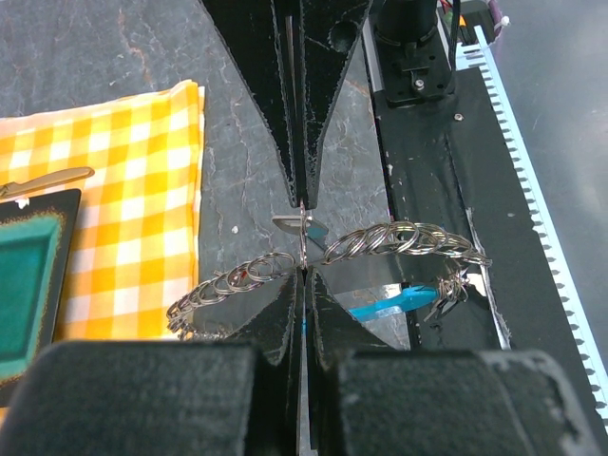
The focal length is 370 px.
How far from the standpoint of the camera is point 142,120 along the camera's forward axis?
1.439 feet

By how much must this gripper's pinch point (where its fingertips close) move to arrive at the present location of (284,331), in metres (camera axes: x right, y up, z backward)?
(-0.004, -0.005, 0.064)

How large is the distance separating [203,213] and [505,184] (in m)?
0.290

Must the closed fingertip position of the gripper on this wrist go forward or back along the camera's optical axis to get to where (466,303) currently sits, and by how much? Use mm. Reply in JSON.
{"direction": "forward", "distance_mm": 154}

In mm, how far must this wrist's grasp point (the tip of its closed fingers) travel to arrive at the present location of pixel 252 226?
224

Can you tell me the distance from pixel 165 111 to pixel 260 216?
186 mm

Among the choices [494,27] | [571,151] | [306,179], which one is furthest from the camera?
[494,27]

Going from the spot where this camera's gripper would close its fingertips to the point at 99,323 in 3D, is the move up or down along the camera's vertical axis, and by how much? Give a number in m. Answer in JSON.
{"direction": "down", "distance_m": 0.070}

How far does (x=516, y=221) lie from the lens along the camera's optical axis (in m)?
0.320

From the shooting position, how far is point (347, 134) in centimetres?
38.8

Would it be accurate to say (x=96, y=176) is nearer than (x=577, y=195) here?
No

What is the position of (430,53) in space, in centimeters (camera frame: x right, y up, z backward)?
(13.0, 18.8, -39.6)

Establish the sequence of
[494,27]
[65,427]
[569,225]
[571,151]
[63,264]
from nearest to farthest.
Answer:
[65,427]
[569,225]
[571,151]
[63,264]
[494,27]

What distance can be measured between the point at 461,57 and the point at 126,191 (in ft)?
1.275

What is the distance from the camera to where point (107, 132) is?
0.441 metres

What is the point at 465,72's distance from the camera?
1.269ft

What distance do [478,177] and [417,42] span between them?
16.7 centimetres

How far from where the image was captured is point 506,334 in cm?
28.6

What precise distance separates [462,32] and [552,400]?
0.473 m

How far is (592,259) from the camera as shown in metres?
0.300

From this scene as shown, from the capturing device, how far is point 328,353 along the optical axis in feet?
0.232

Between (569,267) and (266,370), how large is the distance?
13.38 inches

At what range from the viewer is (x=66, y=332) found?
35.0 cm

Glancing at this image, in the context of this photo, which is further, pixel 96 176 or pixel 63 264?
pixel 96 176

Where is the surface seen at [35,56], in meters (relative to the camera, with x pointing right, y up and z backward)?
(-0.394, 0.248, -0.530)

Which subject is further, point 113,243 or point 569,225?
point 113,243

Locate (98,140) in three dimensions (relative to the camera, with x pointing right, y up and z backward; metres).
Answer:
(-0.251, 0.106, -0.439)
